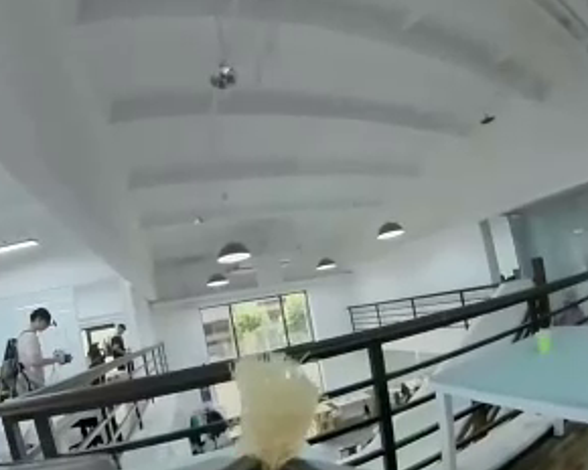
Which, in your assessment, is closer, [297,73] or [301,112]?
[297,73]

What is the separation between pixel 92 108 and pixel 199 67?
42.97 inches

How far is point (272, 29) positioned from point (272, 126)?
1411mm

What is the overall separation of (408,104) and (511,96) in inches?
61.43

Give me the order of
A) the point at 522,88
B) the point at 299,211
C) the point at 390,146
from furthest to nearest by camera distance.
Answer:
the point at 299,211 → the point at 390,146 → the point at 522,88

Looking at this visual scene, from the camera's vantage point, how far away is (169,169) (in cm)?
413.8

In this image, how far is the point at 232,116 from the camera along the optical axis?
11.747ft

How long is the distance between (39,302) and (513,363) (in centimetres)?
568.9

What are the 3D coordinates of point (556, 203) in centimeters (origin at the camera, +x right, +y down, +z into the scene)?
(404.1, -69.1, 409.2)

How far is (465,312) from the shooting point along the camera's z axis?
58.84 inches

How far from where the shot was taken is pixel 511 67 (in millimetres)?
3378

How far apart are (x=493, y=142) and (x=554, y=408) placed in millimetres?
5009

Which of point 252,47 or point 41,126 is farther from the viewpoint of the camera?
point 252,47

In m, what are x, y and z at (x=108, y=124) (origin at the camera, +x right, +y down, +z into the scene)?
(-1.950, -1.274, 3.034)

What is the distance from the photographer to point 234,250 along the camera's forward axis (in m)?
4.356

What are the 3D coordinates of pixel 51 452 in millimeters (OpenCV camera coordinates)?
(-876, 727, 720)

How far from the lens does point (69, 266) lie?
165.18 inches

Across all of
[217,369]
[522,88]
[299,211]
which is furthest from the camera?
[299,211]

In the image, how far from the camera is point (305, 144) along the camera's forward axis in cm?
450.4

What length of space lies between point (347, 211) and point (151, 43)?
519.4 cm

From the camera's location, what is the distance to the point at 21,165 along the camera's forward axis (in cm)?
130.4

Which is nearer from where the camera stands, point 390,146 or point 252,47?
point 252,47

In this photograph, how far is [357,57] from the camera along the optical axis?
10.342 feet
